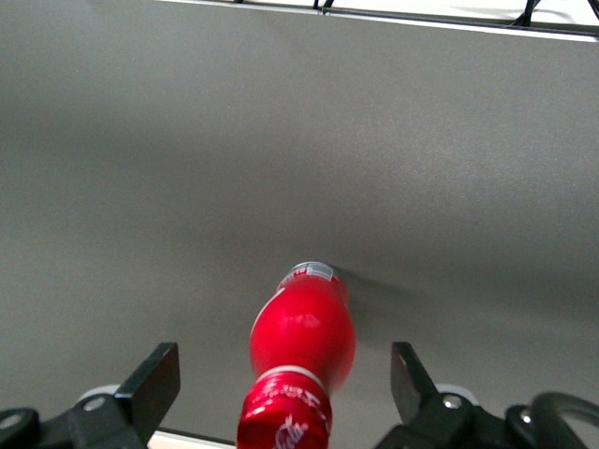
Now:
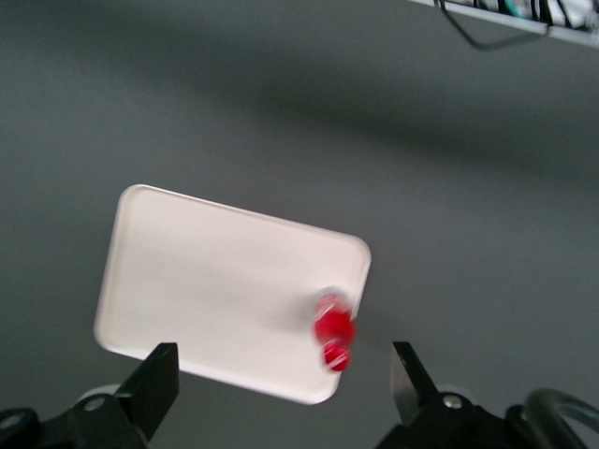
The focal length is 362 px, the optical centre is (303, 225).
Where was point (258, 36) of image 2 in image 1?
[281, 134]
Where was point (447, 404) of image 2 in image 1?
on the gripper
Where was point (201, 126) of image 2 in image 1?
[190, 302]
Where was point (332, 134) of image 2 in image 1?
[434, 299]
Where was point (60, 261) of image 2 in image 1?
out of view
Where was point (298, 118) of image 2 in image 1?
[366, 275]
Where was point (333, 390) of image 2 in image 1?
out of view
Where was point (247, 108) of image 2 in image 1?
[271, 263]
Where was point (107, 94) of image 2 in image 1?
[22, 256]
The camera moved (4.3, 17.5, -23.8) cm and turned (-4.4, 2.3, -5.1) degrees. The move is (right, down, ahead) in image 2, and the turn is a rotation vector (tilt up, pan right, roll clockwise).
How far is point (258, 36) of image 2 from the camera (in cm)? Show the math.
Match in image 1: (281, 134)
Lens distortion: small
With the camera's turn undone = (281, 134) rotated by (4.4, -2.3, 5.1) degrees = (275, 101)
Parallax in y = 101 - 36 = 65 px
Pixels from centre = 101 - 225 = -124 px
Depth = (focal length · move down - pixels from centre · move ahead) / parallax = (362 · 17.5 - (-124) · (-23.8)) / 65 = (6335 - 2951.2) / 65 = 3383.8 / 65 = 52.1 cm
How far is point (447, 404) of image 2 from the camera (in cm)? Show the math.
Match in image 1: it moves with the camera, so can't triangulate
Depth ≈ 9.3 cm
